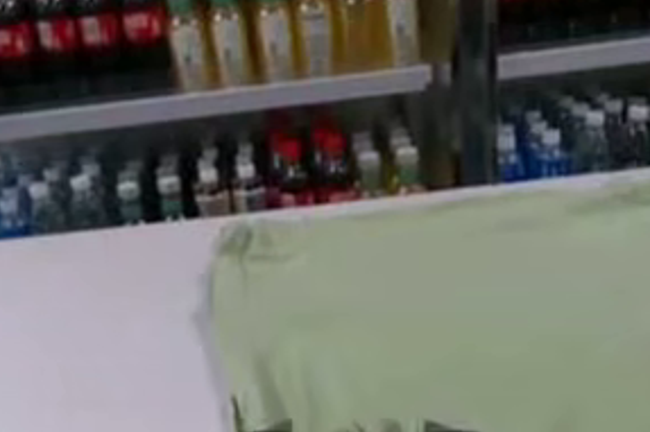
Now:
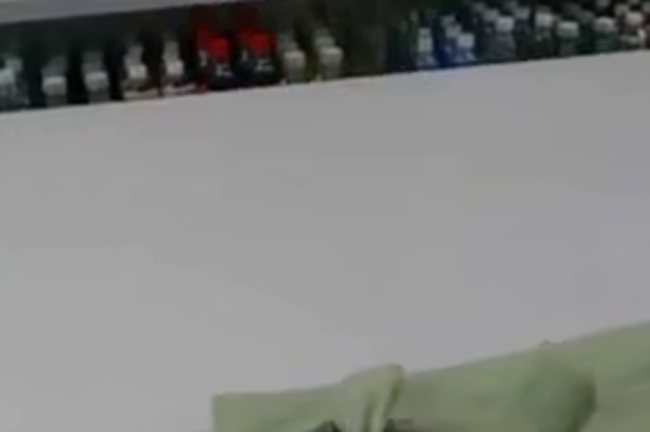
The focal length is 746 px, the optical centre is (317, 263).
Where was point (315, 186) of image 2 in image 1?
[315, 334]
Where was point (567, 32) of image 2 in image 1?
out of view
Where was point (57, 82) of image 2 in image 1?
[131, 187]
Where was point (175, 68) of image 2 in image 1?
[246, 171]
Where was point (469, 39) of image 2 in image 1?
[556, 135]
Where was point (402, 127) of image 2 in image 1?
[432, 257]
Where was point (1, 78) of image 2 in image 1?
[77, 183]
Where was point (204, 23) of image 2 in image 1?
[279, 126]
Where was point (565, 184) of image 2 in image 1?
[622, 335]
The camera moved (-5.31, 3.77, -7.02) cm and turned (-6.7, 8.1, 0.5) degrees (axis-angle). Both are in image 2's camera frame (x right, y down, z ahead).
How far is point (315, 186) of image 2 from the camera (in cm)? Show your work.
Match in image 1: (315, 334)
Lens distortion: small
Corrected for the turn = (315, 334) rotated by (6.7, -8.1, -0.5) degrees = (209, 247)
Shift in x = 209 - 315 = -106 px
Pixels from centre = 209 - 317 = -108 px
Depth = (focal length · move right - pixels from centre · move ahead) / shift = (746 · (-5.31) - (-108) · (-7.02)) / (-106) = (-3961.26 - 758.16) / (-106) = -4719.42 / (-106) = 44.5 cm
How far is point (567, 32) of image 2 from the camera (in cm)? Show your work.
Match in image 1: out of view, so can't triangulate
Depth by eye ≈ 143.7 cm
